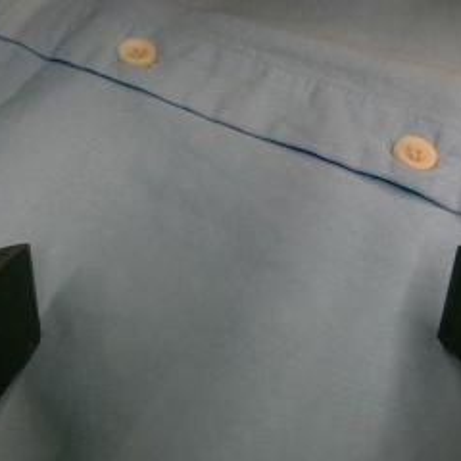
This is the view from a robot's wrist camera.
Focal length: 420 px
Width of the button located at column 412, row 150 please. Maybe 15 mm.
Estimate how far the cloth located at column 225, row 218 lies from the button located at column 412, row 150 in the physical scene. It comes to 76 mm.
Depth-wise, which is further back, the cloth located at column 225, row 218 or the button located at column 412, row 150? The button is further away.
